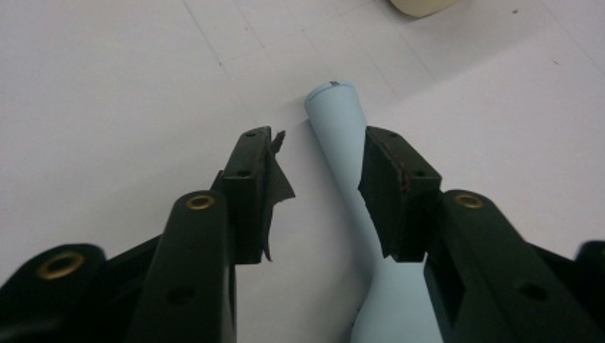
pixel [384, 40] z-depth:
0.21 meters
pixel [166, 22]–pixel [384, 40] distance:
0.15 meters
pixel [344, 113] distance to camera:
0.16 meters
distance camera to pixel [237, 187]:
0.08 meters
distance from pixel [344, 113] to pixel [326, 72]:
0.05 meters
